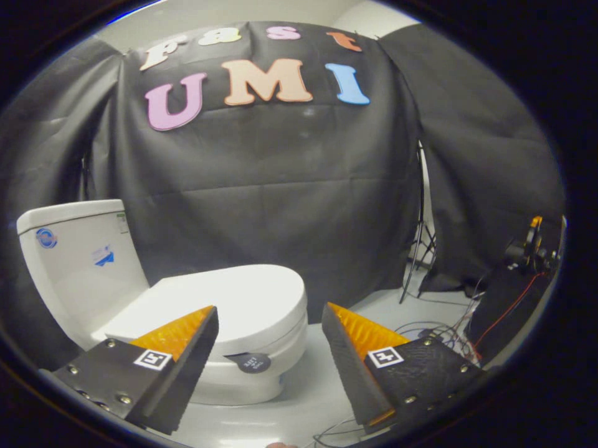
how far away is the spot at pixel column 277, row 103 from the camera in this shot 70.8 cm
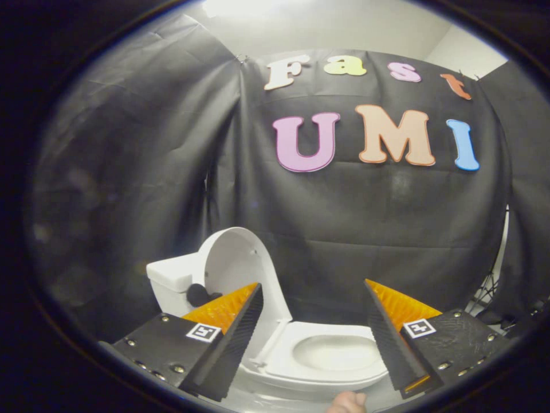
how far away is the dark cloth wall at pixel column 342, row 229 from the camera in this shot 75.4 cm
